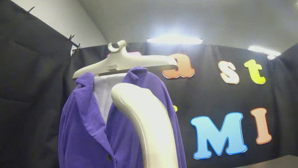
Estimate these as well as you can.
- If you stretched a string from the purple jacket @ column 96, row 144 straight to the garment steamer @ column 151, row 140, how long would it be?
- 0.280 meters
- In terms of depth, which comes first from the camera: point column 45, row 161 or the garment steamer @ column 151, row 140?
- the garment steamer @ column 151, row 140
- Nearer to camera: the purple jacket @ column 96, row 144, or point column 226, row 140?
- the purple jacket @ column 96, row 144
